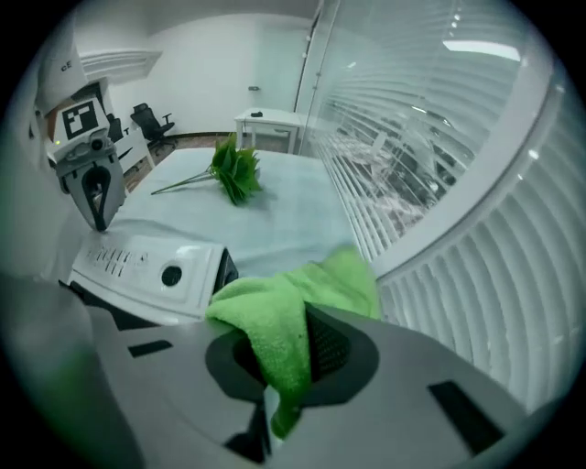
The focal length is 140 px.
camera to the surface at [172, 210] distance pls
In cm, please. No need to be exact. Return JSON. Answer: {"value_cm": 24}
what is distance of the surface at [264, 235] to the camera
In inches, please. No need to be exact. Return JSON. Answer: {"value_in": 10}
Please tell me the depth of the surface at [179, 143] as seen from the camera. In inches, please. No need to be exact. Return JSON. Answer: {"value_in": 83}
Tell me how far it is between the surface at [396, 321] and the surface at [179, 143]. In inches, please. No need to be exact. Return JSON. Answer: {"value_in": 153}
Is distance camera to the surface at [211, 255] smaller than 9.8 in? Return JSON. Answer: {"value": true}
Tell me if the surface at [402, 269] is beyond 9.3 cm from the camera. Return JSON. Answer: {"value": true}
